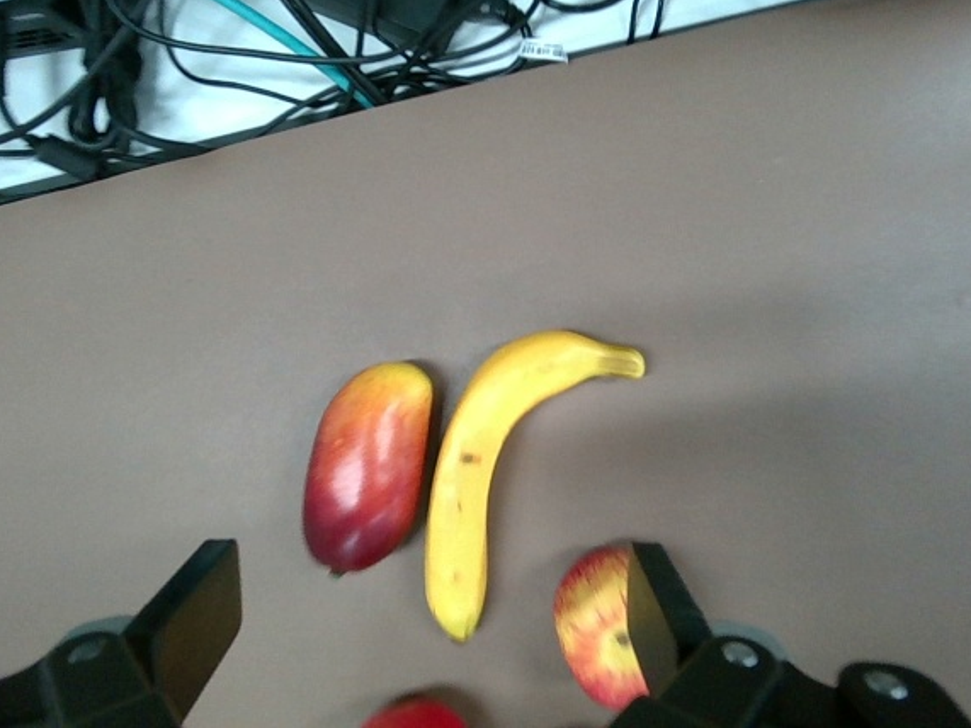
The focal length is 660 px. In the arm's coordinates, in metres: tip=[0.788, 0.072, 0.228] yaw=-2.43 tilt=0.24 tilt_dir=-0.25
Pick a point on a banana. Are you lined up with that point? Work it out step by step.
Banana: pixel (487, 475)
Going straight down, the gripper lands at: (513, 472)
Offset right in the picture ~ -0.011 m
Offset up in the picture ~ 0.003 m
Picture right, in the arm's axes = (cos(yaw), sin(yaw)) = (cos(-2.43), sin(-2.43)) = (-0.757, -0.653)
Picture up, in the arm's axes = (-sin(yaw), cos(yaw)) = (0.653, -0.757)
Move = offset right * picture right + offset up * picture up = -0.011 * (-0.757, -0.653) + 0.003 * (0.653, -0.757) = (0.010, 0.005) m
Target = tip + move = (0.788, 0.072) + (0.010, 0.005) = (0.798, 0.077) m
Length of the move = sqrt(0.010**2 + 0.005**2) = 0.011 m
Lined up (within 0.02 m)? 0.011 < 0.02, so yes
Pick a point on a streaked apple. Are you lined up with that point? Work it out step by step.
Streaked apple: pixel (604, 628)
Going straight down, the gripper lands at: (513, 472)
Offset right in the picture ~ 0.048 m
Offset up in the picture ~ -0.068 m
Picture right, in the arm's axes = (cos(yaw), sin(yaw)) = (cos(-2.43), sin(-2.43)) = (-0.757, -0.653)
Picture up, in the arm's axes = (-sin(yaw), cos(yaw)) = (0.653, -0.757)
Move = offset right * picture right + offset up * picture up = 0.048 * (-0.757, -0.653) + (-0.068) * (0.653, -0.757) = (-0.081, 0.020) m
Target = tip + move = (0.788, 0.072) + (-0.081, 0.020) = (0.707, 0.092) m
Length of the move = sqrt((-0.081)**2 + 0.020**2) = 0.083 m
Lined up (within 0.02 m)? 0.083 >= 0.02, so no
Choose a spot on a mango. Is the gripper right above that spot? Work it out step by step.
Mango: pixel (369, 463)
Going straight down, the gripper lands at: (513, 472)
Offset right in the picture ~ -0.071 m
Offset up in the picture ~ 0.011 m
Picture right, in the arm's axes = (cos(yaw), sin(yaw)) = (cos(-2.43), sin(-2.43)) = (-0.757, -0.653)
Picture up, in the arm's axes = (-sin(yaw), cos(yaw)) = (0.653, -0.757)
Move = offset right * picture right + offset up * picture up = -0.071 * (-0.757, -0.653) + 0.011 * (0.653, -0.757) = (0.061, 0.038) m
Target = tip + move = (0.788, 0.072) + (0.061, 0.038) = (0.849, 0.110) m
Length of the move = sqrt(0.061**2 + 0.038**2) = 0.072 m
Lined up (within 0.02 m)? 0.072 >= 0.02, so no
